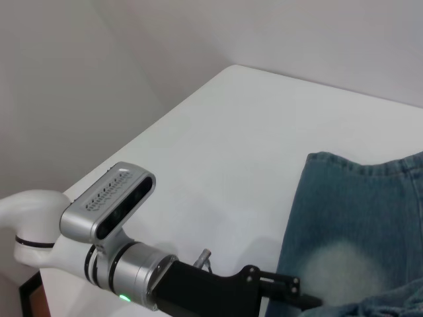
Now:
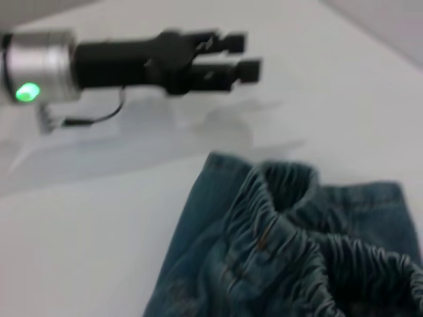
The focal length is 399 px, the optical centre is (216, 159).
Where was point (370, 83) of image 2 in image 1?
[338, 115]
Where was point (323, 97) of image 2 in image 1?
[311, 135]
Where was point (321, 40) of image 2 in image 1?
[299, 99]
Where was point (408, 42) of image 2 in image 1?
[353, 80]
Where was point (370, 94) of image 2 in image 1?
[340, 122]
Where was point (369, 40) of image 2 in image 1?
[330, 87]
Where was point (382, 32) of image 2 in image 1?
[335, 80]
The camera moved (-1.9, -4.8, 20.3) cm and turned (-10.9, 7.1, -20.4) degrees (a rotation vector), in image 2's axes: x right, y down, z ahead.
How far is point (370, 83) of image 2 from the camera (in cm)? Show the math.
Match in image 1: (338, 115)
Lens distortion: small
Without the rotation = (338, 115) rotated by (10.9, -7.1, 20.4) degrees = (310, 77)
Disparity in x = 310 - 370 = -60 px
Pixels from centre = 310 - 216 = 94 px
Depth = (focal length * move right - pixels from centre * move ahead) / disparity = (399 * (-1.9) - 94 * 20.3) / (-60) = (-758.1 - 1908.2) / (-60) = -2666.3 / (-60) = 44.4 cm
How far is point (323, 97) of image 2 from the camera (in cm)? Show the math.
Match in image 1: (311, 135)
Lens distortion: small
Without the rotation = (311, 135) rotated by (10.9, -7.1, 20.4) degrees = (278, 86)
Disparity in x = 278 - 323 = -45 px
Pixels from centre = 278 - 216 = 62 px
Depth = (focal length * move right - pixels from centre * move ahead) / disparity = (399 * (-1.9) - 62 * 20.3) / (-45) = (-758.1 - 1258.6) / (-45) = -2016.7 / (-45) = 44.8 cm
